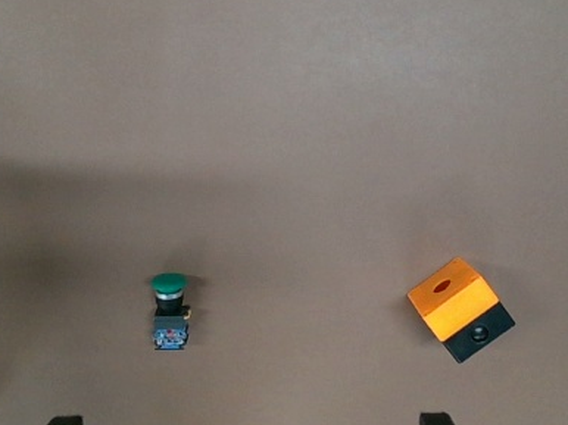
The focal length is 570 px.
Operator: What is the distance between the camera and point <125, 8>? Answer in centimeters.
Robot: About 57.1 cm.
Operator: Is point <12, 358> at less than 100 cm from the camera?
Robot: Yes.
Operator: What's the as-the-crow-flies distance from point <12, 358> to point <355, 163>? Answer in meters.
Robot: About 0.444 m.
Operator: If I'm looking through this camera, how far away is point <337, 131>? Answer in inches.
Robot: About 23.6 in.
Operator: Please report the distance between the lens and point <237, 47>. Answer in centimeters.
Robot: About 58.1 cm.
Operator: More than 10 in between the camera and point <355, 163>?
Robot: Yes.
